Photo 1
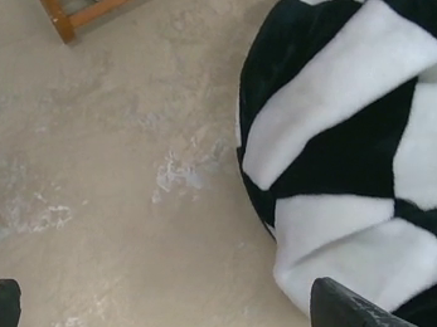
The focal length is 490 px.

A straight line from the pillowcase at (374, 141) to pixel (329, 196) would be 5.1 cm long.
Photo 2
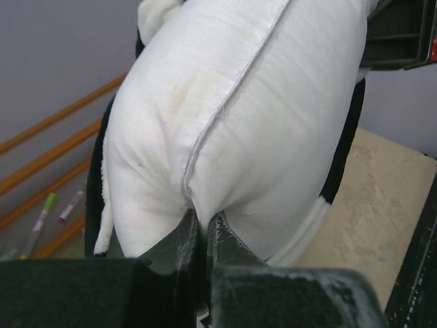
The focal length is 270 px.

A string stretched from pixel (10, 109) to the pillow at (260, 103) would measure 51.8 cm.
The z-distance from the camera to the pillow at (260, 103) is 13.5 cm.
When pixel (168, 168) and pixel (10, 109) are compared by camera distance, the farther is pixel (10, 109).
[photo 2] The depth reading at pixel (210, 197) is 12.1 cm.
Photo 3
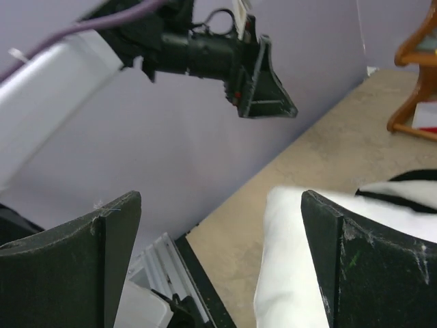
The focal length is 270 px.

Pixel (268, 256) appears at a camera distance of 29.5 cm.
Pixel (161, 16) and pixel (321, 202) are 27.2 cm apart.
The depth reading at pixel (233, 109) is 62.3 cm.
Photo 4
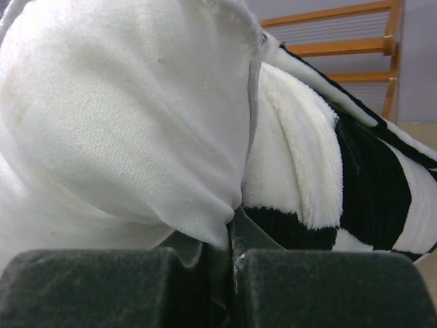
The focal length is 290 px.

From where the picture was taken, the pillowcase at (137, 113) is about 7.9 cm away.
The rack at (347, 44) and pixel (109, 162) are 42.8 cm apart.
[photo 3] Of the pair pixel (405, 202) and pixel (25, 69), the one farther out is pixel (405, 202).
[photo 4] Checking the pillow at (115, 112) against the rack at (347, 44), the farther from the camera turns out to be the rack.
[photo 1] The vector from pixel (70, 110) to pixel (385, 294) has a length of 27.6 cm.
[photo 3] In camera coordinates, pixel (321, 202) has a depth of 12.1 cm.
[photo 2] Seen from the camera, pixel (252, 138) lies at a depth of 13.2 cm.
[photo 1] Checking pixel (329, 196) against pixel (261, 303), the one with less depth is pixel (329, 196).
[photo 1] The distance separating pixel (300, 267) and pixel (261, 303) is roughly 7.3 cm.
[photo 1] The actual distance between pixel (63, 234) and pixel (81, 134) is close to 8.3 cm.
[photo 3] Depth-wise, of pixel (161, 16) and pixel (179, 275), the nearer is pixel (161, 16).
